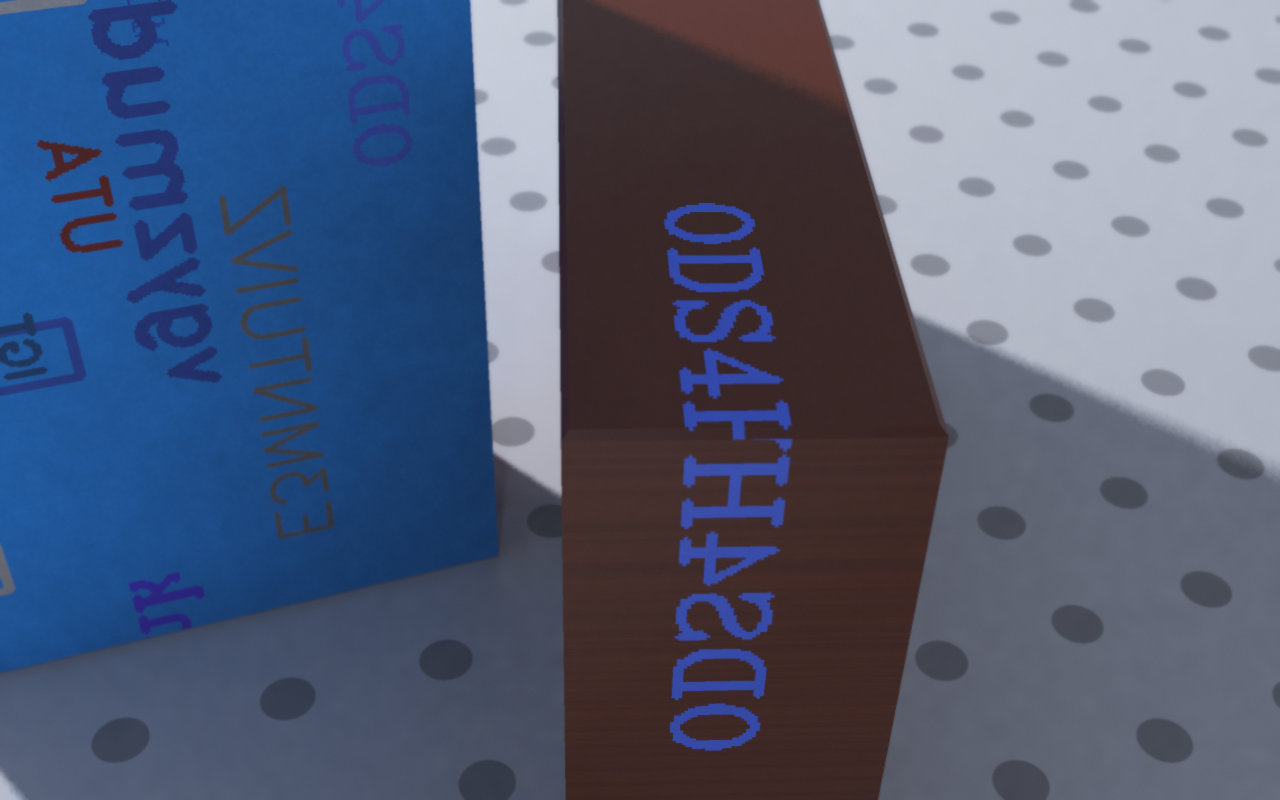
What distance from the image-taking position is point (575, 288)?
6.35 inches

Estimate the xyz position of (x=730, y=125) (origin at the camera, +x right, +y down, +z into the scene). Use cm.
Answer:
(1.1, -3.3, 18.8)

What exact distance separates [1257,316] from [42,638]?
24.0cm

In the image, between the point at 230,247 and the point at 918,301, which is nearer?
the point at 230,247

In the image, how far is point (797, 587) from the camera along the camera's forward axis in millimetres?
158

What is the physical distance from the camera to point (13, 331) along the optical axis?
0.207 m

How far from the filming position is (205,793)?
228mm

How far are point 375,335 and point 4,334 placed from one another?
0.050 metres

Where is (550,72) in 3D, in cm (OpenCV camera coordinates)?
(-2.3, -8.3, 39.8)

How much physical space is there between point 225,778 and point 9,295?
0.251 feet

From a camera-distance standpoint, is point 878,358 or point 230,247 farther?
point 230,247

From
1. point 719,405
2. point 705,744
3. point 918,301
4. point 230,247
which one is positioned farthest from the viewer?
point 918,301

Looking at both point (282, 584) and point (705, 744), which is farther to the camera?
point (282, 584)

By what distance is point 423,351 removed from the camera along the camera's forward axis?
23.3cm

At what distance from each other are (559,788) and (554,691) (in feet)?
0.060

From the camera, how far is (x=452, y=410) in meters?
0.242

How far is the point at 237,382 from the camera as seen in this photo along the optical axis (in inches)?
8.85

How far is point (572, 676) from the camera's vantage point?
0.165 m

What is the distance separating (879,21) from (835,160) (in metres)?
0.257

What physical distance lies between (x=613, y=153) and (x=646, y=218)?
1.4 cm

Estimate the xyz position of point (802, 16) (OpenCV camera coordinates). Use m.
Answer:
(0.022, -0.051, 0.210)

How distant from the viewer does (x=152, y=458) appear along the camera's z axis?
0.748 feet

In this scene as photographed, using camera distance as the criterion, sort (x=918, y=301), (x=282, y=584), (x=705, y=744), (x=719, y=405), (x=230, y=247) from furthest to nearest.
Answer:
(x=918, y=301) > (x=282, y=584) > (x=230, y=247) > (x=705, y=744) > (x=719, y=405)
